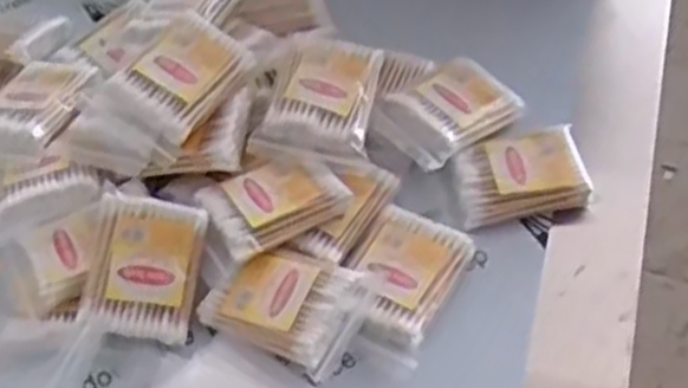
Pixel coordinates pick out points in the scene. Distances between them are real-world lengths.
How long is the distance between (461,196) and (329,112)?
0.292ft

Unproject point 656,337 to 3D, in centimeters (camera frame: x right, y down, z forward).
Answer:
(33.4, 15.4, 101.7)

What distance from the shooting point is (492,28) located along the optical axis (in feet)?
2.398

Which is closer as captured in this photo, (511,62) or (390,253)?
(390,253)

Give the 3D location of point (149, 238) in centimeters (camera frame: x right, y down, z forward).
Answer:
(-10.1, 2.3, 48.3)

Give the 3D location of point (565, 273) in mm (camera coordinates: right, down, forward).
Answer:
(122, 44, 522)

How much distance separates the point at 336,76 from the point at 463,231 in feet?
0.380

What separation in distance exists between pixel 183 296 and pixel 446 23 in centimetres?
34.8

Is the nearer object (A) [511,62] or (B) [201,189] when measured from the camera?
(B) [201,189]

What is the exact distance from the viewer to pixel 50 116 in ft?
1.758

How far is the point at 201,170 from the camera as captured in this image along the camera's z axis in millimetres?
520

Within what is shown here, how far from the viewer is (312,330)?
467 millimetres

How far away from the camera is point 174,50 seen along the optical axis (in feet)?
1.734

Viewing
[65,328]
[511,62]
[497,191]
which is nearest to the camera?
[65,328]

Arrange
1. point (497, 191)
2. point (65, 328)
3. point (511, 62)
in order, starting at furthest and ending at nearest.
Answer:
point (511, 62), point (497, 191), point (65, 328)

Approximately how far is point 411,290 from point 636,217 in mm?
146

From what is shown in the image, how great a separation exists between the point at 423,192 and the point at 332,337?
115 mm

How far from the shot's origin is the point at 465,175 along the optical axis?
0.542 m

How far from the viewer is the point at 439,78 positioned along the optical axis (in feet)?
1.884

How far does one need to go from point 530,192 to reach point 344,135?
108mm

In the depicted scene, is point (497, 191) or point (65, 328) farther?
point (497, 191)

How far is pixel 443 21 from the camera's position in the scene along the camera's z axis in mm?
732

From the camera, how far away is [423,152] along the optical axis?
53.3 cm
